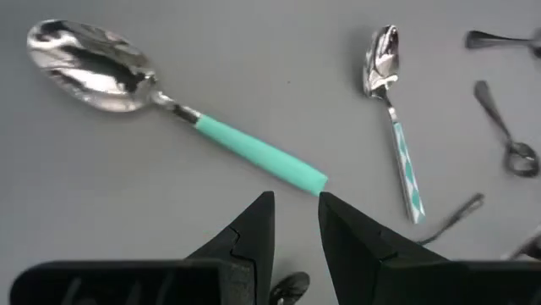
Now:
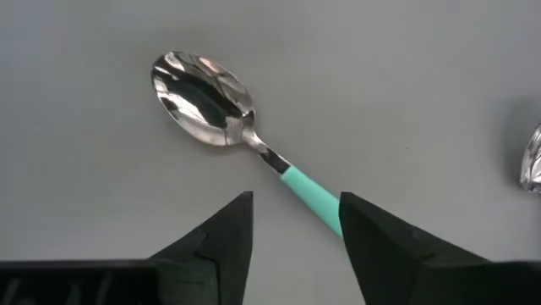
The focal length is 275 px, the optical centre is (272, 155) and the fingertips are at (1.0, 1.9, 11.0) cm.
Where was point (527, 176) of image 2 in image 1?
[367, 86]
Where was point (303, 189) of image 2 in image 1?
[218, 133]
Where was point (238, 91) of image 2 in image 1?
[134, 54]
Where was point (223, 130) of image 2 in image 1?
[130, 96]
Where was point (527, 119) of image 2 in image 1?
[361, 38]
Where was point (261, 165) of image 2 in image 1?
[173, 120]
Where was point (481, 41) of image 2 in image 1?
out of view
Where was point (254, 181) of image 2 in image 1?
[170, 135]
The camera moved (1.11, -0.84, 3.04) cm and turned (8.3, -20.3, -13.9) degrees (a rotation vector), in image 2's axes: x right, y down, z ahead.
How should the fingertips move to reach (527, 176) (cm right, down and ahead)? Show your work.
In image 1: (367, 86)
Lens distortion: small, but the shift is too small to rely on once the turn is undone
Estimated depth ≈ 14.7 cm
Right of the camera ≈ 13.8 cm
Down from the camera ≈ 1.2 cm
Offset = (right, down, depth) − fingertips = (13.8, 1.2, 14.7) − (1.0, 1.9, 11.0) = (12.8, -0.7, 3.7) cm
Would the fingertips close on that exact spot? no
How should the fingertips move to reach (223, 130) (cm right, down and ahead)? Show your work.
In image 1: (130, 96)
Lens distortion: small
Without the rotation = (130, 96) rotated by (-8.3, 20.3, 13.9) degrees = (250, 123)
Disparity in x = 250 − 223 = 27 px
Pixels from centre = 250 − 272 = -22 px
Depth = (focal length × move right − pixels from centre × move ahead) / disparity = (275 × 1.11 − (-22) × 3.04) / 27 = (305.25 − (-66.88)) / 27 = 372.13 / 27 = 13.8 cm
Right of the camera = (x − centre x) × depth / focal length = (223 − 272) × 13.8 / 275 = -2.5 cm
Down from the camera = (y − centre y) × depth / focal length = (130 − 155) × 13.8 / 275 = -1.3 cm
Offset = (right, down, depth) − fingertips = (-2.5, -1.3, 13.8) − (1.0, 1.9, 11.0) = (-3.5, -3.2, 2.8) cm
Would the fingertips close on that exact spot? no
